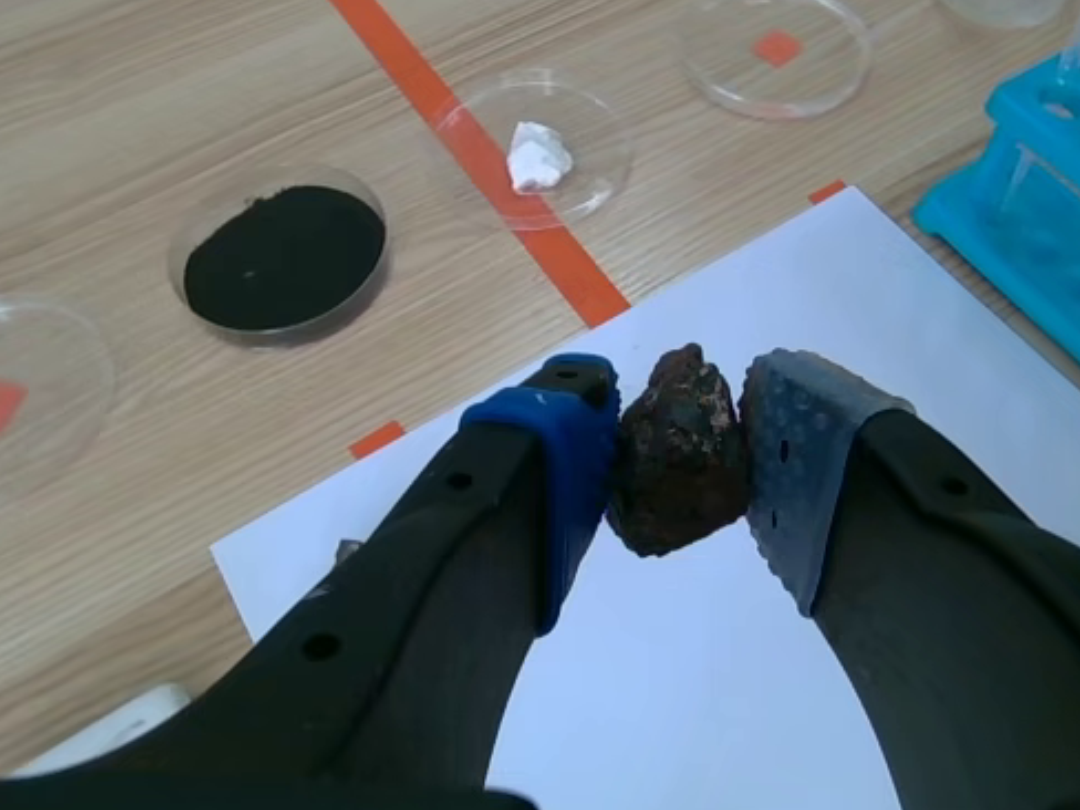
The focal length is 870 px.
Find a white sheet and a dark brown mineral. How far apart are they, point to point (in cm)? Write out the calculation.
White sheet: at (687, 738), depth ≈ 26.7 cm
Dark brown mineral: at (680, 450), depth ≈ 12.7 cm
Offset across the image ≈ 9.9 cm
Depth offset = 26.7 − 12.7 = 14.0 cm
Total distance = √(offset across the image² + depth offset²) = √(9.9² + 14.0²) = 17.1 cm
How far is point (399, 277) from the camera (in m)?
0.358
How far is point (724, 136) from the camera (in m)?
0.397
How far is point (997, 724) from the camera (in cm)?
8.4
